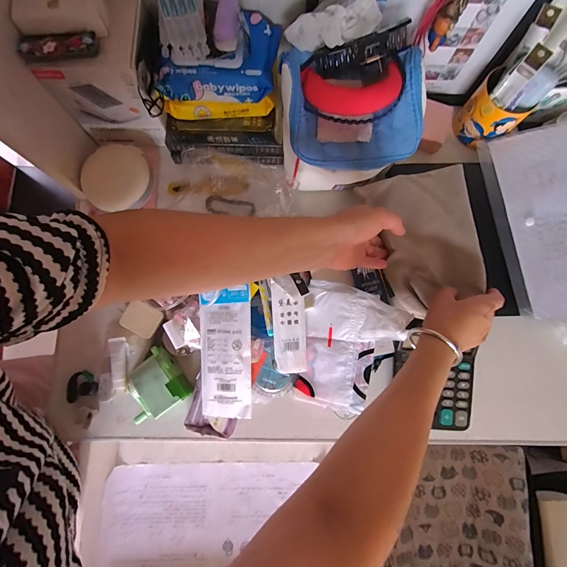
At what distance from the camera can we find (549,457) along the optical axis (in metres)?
1.04

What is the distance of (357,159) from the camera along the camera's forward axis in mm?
435

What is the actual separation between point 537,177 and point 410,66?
0.27 meters

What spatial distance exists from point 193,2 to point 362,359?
0.53 metres

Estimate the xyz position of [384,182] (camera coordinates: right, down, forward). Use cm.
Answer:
(15.2, -15.1, 46.5)

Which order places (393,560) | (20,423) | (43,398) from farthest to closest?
(393,560) > (43,398) > (20,423)

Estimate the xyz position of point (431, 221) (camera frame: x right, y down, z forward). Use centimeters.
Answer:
(20.7, -8.6, 43.4)

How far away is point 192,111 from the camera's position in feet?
1.58

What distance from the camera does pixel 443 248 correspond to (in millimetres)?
428

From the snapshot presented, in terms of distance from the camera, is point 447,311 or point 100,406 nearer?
point 447,311

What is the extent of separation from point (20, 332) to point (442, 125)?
0.61 metres

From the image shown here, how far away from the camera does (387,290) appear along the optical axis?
1.509 ft

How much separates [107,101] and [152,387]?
41.1 cm

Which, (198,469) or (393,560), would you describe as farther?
(393,560)

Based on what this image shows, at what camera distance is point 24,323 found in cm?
21.4

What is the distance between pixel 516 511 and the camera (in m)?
0.75

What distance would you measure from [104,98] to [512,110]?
603 millimetres

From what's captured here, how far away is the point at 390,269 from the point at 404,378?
0.17 meters

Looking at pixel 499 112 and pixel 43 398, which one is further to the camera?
pixel 43 398

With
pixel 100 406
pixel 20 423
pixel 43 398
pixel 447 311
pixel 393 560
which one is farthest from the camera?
pixel 393 560

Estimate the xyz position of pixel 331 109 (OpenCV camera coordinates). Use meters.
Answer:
(0.062, -0.224, 0.400)

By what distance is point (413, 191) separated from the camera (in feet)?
1.49

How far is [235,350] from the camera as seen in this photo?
0.43m
